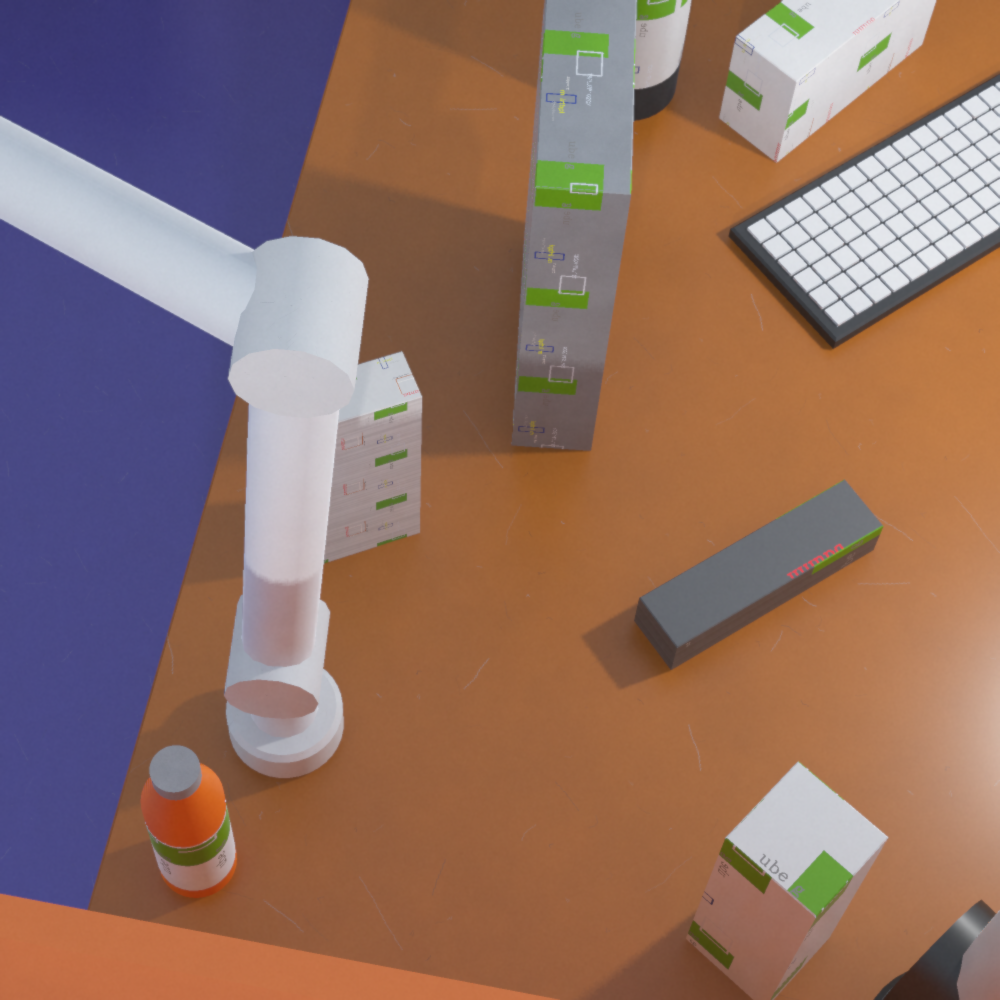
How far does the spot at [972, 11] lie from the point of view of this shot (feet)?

5.8 feet

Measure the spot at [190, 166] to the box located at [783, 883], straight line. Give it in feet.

5.6 feet

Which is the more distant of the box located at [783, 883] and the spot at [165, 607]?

The spot at [165, 607]

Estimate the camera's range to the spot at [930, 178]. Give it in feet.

5.4 feet

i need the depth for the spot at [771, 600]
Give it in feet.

4.8 feet

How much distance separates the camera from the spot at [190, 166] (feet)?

8.7 feet

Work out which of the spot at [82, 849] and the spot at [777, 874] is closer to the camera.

The spot at [777, 874]

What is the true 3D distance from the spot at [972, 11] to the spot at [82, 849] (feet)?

4.1 feet

